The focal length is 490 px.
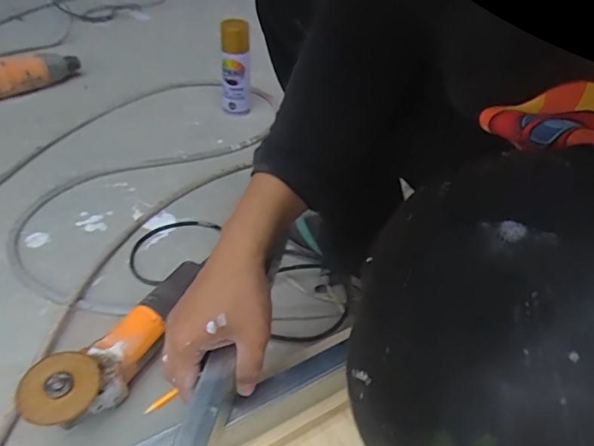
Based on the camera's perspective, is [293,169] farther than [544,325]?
Yes

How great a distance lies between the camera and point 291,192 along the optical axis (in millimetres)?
428

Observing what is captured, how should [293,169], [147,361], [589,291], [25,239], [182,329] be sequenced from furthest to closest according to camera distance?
[25,239], [147,361], [293,169], [182,329], [589,291]

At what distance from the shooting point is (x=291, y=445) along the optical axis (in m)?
0.486

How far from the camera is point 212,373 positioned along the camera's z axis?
40.8cm

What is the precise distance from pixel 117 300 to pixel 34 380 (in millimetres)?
226

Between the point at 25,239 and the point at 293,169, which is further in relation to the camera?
the point at 25,239

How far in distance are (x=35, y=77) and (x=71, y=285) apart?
0.572 meters

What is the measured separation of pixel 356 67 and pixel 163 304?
0.398 m

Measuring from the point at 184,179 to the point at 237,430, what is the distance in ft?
1.899

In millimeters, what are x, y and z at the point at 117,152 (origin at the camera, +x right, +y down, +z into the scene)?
(-398, -156, 1087)

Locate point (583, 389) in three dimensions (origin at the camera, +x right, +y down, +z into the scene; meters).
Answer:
(0.069, 0.040, 0.117)

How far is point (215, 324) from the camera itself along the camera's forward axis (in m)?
0.398

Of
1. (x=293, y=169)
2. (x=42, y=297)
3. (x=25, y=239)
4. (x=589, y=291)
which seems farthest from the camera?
(x=25, y=239)

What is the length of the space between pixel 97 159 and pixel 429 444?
1.034m

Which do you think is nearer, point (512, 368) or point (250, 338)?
point (512, 368)

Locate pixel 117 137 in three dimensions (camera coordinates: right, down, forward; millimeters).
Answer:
(-404, -193, 1107)

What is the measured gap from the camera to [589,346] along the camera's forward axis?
0.387ft

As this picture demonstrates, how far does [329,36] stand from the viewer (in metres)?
0.450

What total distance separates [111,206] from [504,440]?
2.782ft

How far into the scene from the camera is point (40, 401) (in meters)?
0.517

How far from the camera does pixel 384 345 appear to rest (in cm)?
15.3

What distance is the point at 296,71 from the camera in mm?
452
